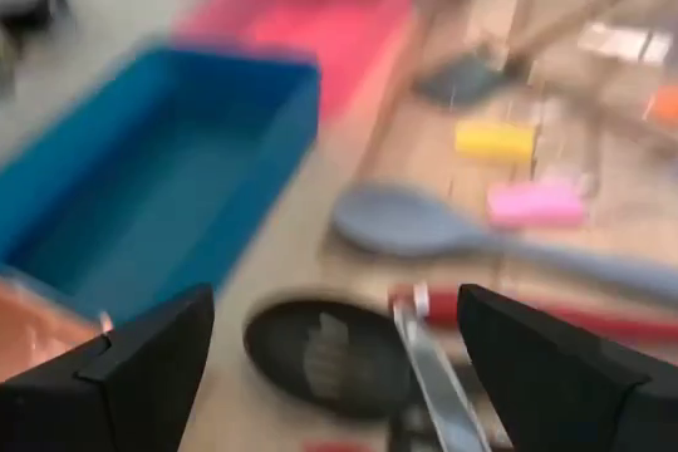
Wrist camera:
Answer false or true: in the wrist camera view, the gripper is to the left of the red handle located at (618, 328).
true
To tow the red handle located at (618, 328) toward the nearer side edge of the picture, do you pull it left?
no
